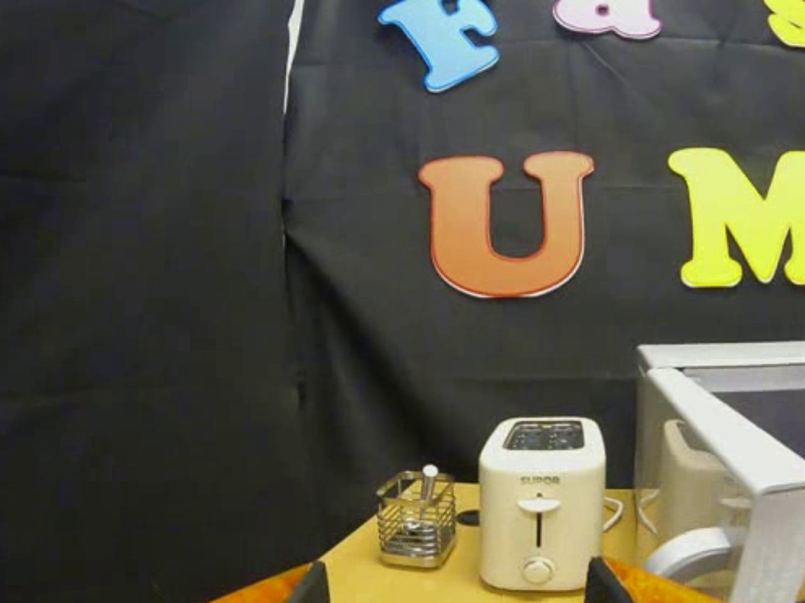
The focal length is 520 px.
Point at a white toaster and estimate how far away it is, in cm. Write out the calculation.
Location: (545, 449)
Endpoints: (480, 504), (604, 504)
Size in the image = 604 - 480 = 124 px
Actual size: about 11.1 cm
Distance from the camera = focal length * actual size / size in the image = 520 * 11.1 / 124 = 46.5 cm
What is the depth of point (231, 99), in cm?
76.6
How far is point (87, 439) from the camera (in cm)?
58.3
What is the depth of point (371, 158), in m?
0.905
